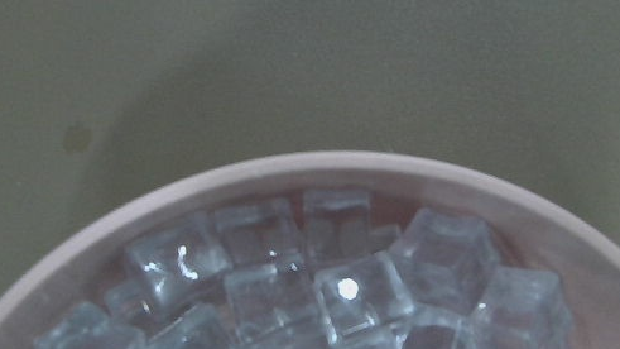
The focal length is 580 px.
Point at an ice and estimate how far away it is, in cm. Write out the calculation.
Location: (361, 292)
Edges: (323, 309), (401, 279)
Size in pixels = √((401 - 323)² + (309 - 279)²) = 84 px
Actual size ≈ 2.4 cm
Depth = focal length × actual size / size in pixels = 580 × 2.4 / 84 = 16.6 cm
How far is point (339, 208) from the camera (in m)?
0.170
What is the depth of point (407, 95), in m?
0.223
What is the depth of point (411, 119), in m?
0.224
